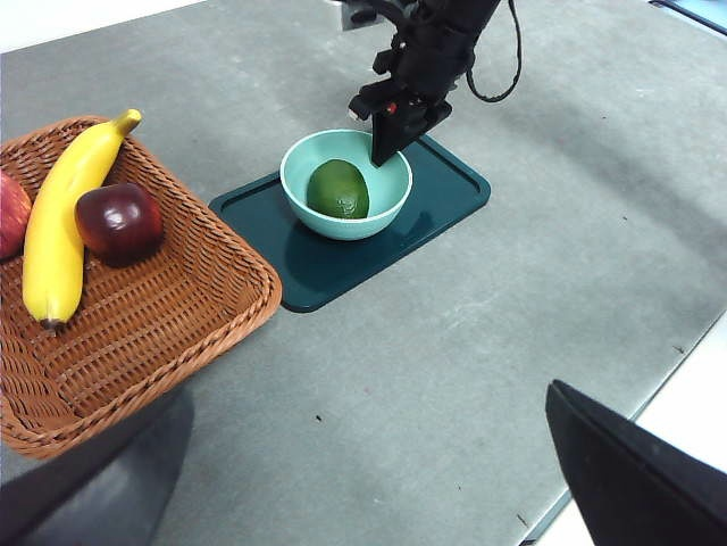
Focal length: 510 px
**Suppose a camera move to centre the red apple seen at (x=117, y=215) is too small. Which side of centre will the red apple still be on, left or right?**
left

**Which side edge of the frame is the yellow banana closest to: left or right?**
left

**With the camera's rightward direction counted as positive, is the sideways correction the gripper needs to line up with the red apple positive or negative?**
negative

